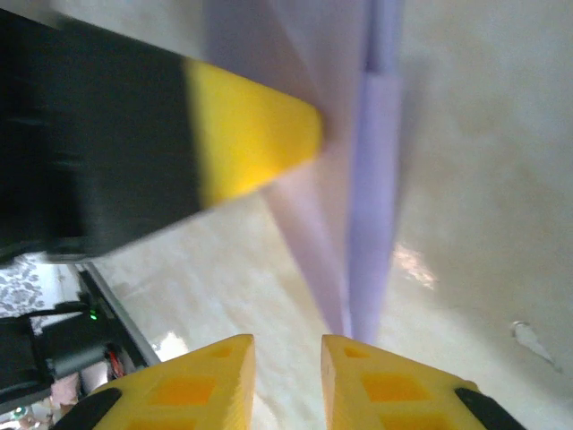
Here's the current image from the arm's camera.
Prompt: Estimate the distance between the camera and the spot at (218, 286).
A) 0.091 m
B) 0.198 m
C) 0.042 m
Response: B)

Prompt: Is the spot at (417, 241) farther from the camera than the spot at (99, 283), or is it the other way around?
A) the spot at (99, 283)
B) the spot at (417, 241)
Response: A)

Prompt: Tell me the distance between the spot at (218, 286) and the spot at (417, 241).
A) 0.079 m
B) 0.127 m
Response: B)

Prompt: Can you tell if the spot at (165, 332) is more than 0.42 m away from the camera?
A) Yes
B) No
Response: B)

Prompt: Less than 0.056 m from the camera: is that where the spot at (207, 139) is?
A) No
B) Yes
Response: A)

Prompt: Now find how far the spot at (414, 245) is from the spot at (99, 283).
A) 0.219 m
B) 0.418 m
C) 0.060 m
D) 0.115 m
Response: B)

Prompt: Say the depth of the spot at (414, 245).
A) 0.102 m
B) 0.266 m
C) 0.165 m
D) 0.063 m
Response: A)

